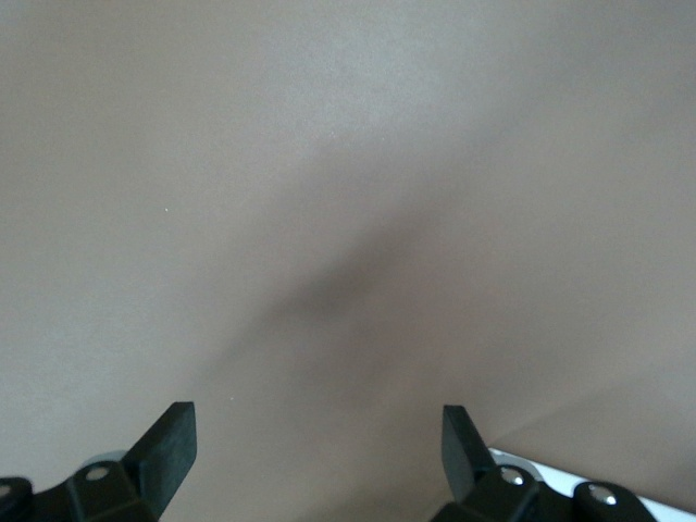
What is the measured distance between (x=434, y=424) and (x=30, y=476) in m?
0.367

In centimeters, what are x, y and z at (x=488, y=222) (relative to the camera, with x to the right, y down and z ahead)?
(10.4, -3.0, 31.6)

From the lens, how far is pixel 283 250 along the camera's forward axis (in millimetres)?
323

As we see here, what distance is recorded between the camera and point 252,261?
326mm

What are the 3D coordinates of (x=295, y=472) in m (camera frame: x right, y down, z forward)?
(-0.050, 0.189, 0.377)

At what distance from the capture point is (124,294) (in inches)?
13.14

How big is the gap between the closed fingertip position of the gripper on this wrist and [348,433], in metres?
0.221

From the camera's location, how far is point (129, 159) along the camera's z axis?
12.05 inches

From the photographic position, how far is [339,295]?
0.332 metres

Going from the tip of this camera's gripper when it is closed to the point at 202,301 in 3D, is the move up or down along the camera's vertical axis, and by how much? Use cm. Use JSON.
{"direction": "up", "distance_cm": 2.9}

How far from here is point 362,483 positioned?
37.9cm

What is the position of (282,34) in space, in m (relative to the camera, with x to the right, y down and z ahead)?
(-0.046, -0.155, 0.283)

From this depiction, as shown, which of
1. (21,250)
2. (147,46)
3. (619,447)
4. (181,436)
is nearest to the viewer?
(181,436)

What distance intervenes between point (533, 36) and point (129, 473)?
1.069ft

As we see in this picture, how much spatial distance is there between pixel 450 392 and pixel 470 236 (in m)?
0.134

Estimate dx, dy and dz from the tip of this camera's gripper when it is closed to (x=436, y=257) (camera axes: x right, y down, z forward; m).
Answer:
(0.077, -0.064, 0.159)

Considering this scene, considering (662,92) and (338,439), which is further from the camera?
(338,439)

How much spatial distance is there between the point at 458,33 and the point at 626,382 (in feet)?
1.012

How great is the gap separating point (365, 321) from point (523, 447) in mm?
184

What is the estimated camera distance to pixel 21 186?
31.2 cm

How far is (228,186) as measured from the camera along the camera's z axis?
0.311 m

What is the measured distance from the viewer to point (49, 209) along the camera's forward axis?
31.6 centimetres

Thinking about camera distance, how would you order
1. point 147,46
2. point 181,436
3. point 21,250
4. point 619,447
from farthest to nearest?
point 619,447
point 21,250
point 147,46
point 181,436

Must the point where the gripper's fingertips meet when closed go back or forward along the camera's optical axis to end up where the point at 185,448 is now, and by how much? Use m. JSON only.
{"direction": "back", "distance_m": 0.022}

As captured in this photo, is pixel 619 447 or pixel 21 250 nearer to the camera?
pixel 21 250

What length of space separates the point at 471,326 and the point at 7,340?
1.253 ft

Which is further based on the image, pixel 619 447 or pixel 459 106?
pixel 619 447
